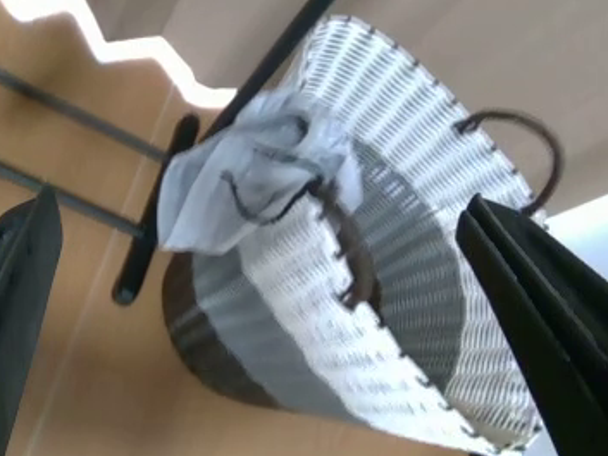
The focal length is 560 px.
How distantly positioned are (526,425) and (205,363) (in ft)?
1.408

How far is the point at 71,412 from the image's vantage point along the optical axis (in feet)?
2.491

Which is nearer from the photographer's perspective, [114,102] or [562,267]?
[562,267]

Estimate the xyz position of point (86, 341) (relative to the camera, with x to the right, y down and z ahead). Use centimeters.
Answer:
(-32.4, 17.1, 79.9)

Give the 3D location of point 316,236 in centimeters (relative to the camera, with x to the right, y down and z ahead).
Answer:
(1.0, 0.8, 53.7)

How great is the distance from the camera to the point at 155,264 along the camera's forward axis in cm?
89.4

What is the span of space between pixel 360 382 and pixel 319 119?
0.282 metres

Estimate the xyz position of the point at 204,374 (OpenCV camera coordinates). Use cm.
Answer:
(-15.6, 22.9, 85.8)

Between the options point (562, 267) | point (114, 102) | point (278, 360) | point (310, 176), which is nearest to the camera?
point (562, 267)

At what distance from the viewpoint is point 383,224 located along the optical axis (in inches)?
35.39

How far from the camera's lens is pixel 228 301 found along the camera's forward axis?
0.699 metres

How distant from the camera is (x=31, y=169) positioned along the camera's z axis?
2.680 ft

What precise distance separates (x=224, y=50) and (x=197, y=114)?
0.122 meters

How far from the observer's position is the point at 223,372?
811 mm

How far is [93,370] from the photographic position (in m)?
0.793

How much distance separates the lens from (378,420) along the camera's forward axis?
639 millimetres

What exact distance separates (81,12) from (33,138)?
10.43 inches

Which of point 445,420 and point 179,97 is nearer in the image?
point 445,420

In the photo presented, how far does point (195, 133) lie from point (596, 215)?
79.3 cm

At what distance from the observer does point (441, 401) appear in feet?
1.831

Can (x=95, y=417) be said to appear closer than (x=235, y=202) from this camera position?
No

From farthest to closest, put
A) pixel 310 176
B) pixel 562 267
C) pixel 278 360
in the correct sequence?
pixel 278 360
pixel 310 176
pixel 562 267

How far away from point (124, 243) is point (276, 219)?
43.2 centimetres
